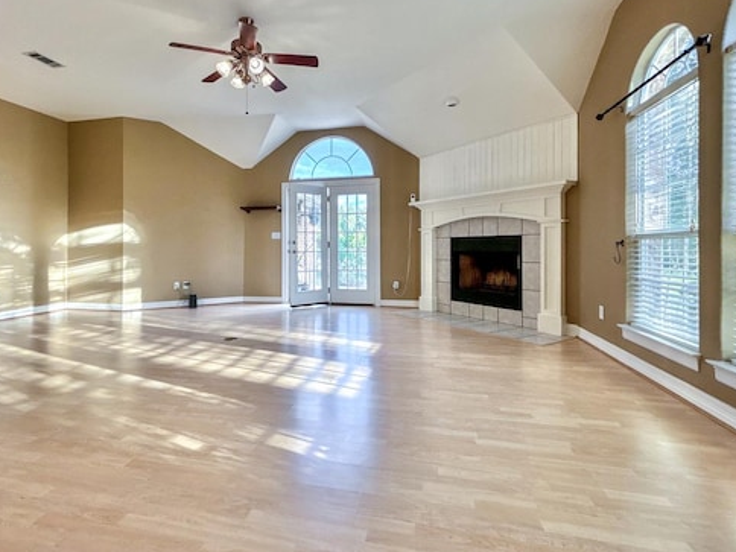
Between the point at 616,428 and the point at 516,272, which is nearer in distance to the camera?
the point at 616,428

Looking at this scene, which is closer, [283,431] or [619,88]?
[283,431]

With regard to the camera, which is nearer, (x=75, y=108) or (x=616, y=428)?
(x=616, y=428)

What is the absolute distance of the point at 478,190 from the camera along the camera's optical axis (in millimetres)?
6305

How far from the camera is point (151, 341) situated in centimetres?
470

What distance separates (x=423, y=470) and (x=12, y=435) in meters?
2.27

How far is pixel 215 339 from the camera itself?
4.87m

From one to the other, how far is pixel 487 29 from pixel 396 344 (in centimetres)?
331

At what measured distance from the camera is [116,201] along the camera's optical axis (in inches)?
260

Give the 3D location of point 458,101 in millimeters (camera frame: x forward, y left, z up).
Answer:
(5445, -1130, 2243)

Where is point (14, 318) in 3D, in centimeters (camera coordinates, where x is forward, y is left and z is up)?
(588, 519, -62)

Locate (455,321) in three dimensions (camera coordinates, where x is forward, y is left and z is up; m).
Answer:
(6.23, -1.20, -0.62)

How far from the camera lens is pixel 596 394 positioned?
3.30 m

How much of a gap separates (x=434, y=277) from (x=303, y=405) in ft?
14.9

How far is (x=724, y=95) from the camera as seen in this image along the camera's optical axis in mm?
2651

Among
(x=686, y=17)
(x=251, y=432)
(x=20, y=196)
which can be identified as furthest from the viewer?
(x=20, y=196)

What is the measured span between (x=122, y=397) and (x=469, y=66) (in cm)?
466

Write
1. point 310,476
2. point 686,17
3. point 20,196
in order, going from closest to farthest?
point 310,476
point 686,17
point 20,196

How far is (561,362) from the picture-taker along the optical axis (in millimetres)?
4152

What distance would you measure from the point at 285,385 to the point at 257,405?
0.44 m

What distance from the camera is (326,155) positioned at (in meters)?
7.78

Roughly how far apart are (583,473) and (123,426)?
2.46m

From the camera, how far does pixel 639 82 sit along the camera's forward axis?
3781 mm
